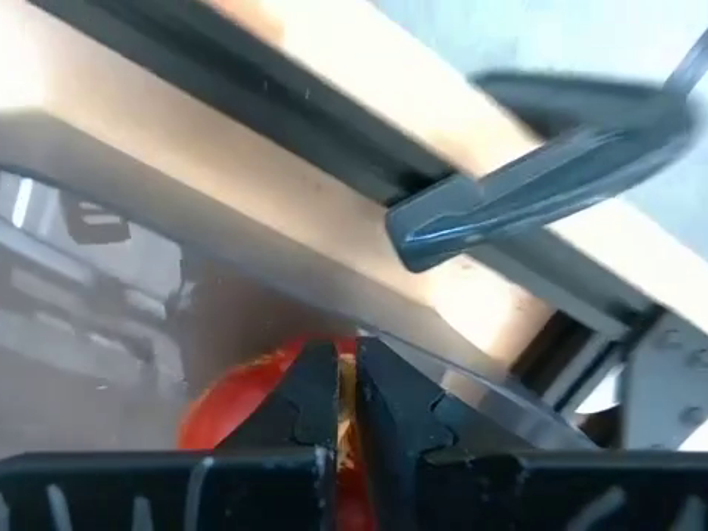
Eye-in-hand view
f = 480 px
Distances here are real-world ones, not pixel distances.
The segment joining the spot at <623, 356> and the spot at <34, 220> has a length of 0.21 m.
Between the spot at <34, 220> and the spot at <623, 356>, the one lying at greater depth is the spot at <623, 356>.
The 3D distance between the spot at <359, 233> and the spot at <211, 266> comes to 0.05 m.
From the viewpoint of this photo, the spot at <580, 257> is 0.16 m away.
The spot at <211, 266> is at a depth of 0.15 m.
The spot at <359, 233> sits 0.16 m from the camera.
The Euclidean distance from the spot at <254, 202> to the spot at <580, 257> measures 0.11 m.
